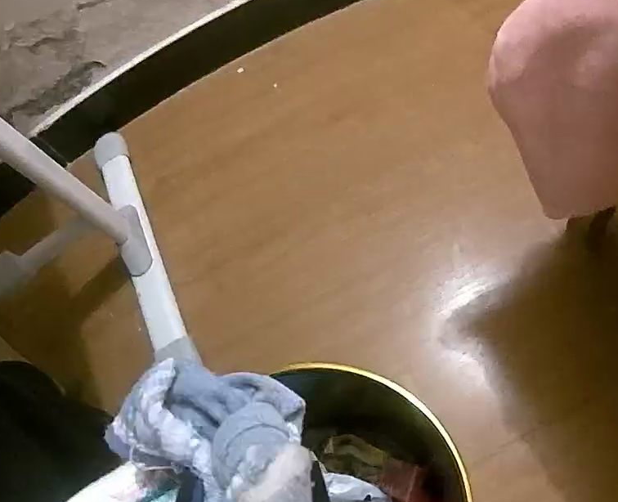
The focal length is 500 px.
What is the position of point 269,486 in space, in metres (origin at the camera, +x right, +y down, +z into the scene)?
(-0.007, 0.043, 0.085)

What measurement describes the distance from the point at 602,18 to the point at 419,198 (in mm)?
406

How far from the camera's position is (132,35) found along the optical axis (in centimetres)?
70.9

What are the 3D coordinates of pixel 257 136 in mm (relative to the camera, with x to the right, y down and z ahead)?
(-71, -170, 730)

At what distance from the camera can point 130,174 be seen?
73.2cm

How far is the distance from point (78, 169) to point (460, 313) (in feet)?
2.11

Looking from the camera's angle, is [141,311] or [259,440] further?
[141,311]

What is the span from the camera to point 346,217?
0.64 m

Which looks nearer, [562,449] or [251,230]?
[562,449]

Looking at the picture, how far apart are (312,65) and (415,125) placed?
0.669 feet

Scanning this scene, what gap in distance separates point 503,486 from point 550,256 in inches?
10.68

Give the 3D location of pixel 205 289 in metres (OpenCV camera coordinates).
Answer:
(-0.133, 0.049, 0.642)

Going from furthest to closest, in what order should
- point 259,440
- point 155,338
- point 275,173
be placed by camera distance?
point 275,173, point 155,338, point 259,440

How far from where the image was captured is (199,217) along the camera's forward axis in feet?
2.27

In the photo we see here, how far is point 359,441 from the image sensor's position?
18.53 inches

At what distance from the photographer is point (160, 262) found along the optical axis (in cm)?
65.7

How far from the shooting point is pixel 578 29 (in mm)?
250

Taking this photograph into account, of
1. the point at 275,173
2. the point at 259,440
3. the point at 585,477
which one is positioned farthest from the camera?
the point at 275,173

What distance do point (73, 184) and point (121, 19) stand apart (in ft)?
1.06

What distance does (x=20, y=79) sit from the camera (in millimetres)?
659

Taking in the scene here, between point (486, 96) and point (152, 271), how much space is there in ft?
1.73

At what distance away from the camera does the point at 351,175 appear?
26.21 inches

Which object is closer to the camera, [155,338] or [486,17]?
[155,338]
